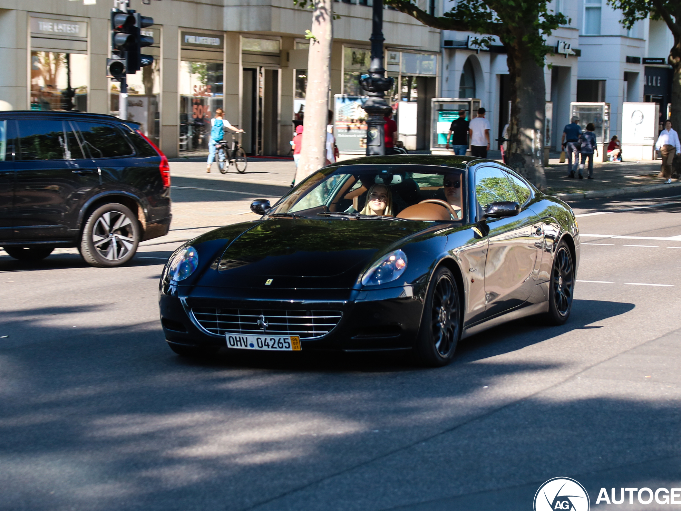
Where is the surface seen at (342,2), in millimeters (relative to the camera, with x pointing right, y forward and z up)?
(76, 40993, 9243)

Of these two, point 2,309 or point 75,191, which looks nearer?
point 2,309

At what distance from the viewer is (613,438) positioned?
18.6ft

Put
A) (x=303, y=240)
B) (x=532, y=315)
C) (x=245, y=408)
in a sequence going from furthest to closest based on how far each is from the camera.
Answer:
1. (x=532, y=315)
2. (x=303, y=240)
3. (x=245, y=408)

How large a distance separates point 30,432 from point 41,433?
66 millimetres

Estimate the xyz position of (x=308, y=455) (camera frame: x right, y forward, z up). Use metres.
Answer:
(-0.15, 5.23, -0.93)

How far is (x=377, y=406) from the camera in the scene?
20.4 feet

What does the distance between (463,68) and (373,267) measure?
4395 centimetres

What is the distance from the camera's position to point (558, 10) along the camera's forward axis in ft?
178

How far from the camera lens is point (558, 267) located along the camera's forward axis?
9278 mm

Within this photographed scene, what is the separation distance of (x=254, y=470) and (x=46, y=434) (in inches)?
49.1

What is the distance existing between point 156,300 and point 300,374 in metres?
3.71

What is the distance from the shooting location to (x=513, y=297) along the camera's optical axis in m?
8.40

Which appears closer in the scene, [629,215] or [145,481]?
[145,481]

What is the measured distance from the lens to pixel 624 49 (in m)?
58.0

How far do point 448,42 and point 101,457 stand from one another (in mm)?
44001

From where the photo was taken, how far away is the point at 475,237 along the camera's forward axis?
782cm

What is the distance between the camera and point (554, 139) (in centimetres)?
5561

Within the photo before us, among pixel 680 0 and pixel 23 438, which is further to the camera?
pixel 680 0

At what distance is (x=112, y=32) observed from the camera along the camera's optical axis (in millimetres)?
16610

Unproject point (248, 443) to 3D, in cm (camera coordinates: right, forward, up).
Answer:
(-45, 543, -91)

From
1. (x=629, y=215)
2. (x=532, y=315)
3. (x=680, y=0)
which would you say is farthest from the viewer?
(x=680, y=0)

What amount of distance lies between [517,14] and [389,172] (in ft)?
54.5
